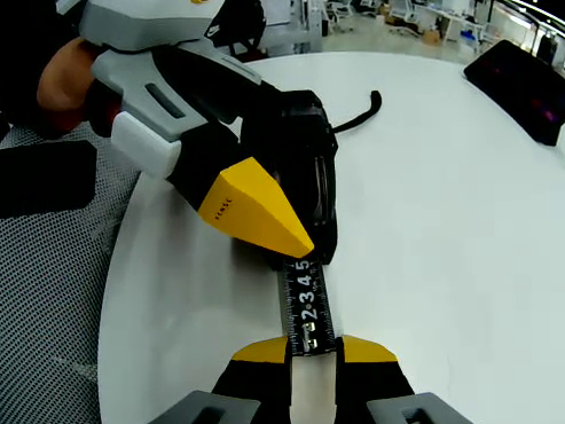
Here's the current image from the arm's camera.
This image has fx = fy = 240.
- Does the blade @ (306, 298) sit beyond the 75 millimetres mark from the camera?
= Yes
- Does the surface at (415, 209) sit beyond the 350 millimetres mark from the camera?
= No
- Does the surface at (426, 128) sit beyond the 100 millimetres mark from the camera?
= Yes
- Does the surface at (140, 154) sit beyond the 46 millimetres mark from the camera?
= Yes
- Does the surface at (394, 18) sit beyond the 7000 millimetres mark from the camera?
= No
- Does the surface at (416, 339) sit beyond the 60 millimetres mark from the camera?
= Yes
